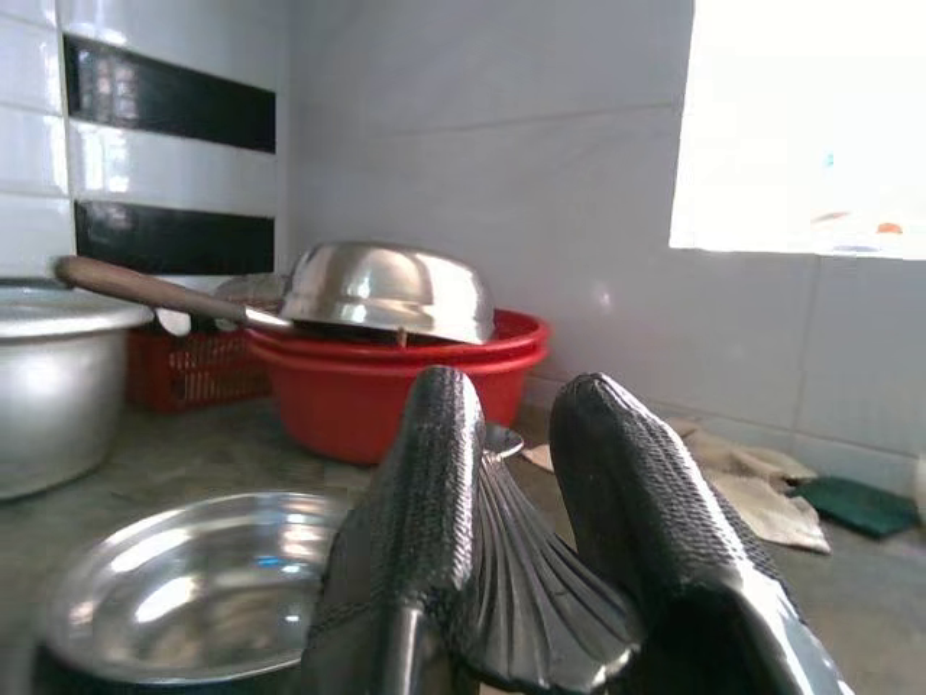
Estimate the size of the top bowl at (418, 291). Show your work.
Real size ≈ 17.7 cm
Endpoints: (293, 276), (491, 301)
Apparent size = √((491 − 293)² + (301 − 276)²) = 200 px
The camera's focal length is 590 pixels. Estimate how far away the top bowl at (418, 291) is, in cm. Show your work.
Depth = focal length × real size ÷ apparent size = 590 × 17.7 ÷ 200 = 52.2 cm
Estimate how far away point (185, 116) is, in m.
0.809
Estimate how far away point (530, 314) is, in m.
0.691
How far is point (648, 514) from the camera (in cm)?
6.3
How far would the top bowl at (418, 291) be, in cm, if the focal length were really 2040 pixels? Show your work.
Depth = focal length × real size ÷ apparent size = 2040 × 17.7 ÷ 200 = 180.5 cm
